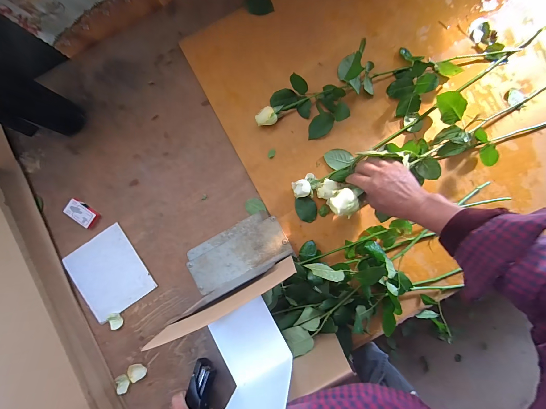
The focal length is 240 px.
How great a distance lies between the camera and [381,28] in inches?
21.88

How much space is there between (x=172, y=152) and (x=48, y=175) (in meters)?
0.292

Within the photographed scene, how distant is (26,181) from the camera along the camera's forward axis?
553mm

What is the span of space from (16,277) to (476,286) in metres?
0.806

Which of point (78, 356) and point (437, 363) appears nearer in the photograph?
point (78, 356)

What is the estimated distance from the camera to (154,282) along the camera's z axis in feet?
1.777

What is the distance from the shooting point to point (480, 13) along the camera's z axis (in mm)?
539

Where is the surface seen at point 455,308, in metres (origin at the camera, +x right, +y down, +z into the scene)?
(0.872, 0.498, 1.168)

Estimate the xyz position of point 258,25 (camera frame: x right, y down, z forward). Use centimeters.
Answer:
(-3.3, -41.3, 56.1)

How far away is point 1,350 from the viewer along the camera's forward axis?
1.541 ft

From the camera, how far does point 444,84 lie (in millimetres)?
539

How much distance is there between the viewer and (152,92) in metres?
0.576

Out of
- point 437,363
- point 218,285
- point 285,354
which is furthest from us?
point 437,363

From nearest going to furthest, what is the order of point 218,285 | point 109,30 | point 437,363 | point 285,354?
1. point 285,354
2. point 218,285
3. point 109,30
4. point 437,363

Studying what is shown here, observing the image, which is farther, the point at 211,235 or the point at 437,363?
the point at 437,363

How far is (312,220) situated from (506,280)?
0.316 metres

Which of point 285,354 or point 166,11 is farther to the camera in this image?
point 166,11

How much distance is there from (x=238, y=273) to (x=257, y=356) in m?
0.158

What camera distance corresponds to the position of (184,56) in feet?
1.877

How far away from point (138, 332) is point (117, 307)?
0.072 metres

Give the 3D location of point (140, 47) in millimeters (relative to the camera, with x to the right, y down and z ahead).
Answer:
(-313, -373, 578)

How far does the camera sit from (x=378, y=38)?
0.554 m

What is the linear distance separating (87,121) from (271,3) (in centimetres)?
50.8
